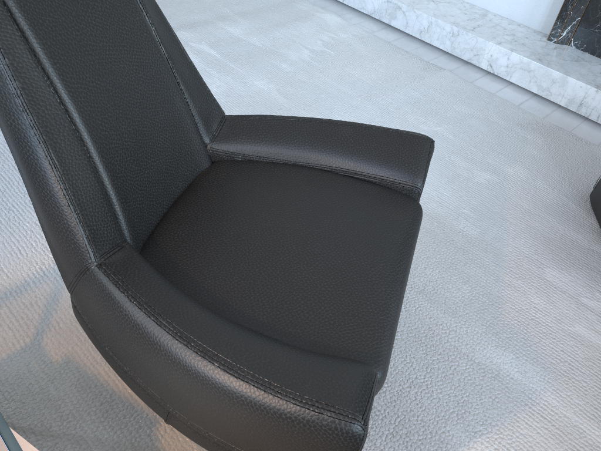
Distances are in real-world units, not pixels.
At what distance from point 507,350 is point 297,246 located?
0.69 m

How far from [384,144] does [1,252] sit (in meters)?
1.07

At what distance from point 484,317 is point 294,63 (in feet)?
4.93

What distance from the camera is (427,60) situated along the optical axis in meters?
2.65

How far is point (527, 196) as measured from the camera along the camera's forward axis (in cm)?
188

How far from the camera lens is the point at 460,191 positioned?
1.87 meters

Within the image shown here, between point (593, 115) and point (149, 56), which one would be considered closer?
point (149, 56)

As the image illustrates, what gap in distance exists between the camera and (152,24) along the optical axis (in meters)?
1.06

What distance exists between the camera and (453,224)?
1.72 metres

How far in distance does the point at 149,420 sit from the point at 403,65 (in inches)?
79.9

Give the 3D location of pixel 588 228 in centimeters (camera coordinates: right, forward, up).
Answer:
(99, 179, -8)

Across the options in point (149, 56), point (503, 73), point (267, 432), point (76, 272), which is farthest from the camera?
point (503, 73)

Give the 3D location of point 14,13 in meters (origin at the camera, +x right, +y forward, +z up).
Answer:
(-0.43, 0.79, 0.29)

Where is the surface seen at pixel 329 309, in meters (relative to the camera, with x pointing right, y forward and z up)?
(0.05, 0.96, -0.19)

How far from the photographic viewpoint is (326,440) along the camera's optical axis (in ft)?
2.41

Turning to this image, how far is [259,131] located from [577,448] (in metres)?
1.04

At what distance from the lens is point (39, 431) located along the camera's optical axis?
1.08 m

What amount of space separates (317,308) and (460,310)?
2.13ft

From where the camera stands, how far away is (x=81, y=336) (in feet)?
4.13

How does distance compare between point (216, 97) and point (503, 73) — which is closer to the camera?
point (216, 97)

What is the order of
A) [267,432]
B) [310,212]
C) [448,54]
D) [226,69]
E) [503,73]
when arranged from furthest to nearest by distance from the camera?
[448,54]
[503,73]
[226,69]
[310,212]
[267,432]

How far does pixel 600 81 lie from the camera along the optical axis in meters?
2.33

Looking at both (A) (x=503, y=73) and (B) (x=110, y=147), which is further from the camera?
(A) (x=503, y=73)
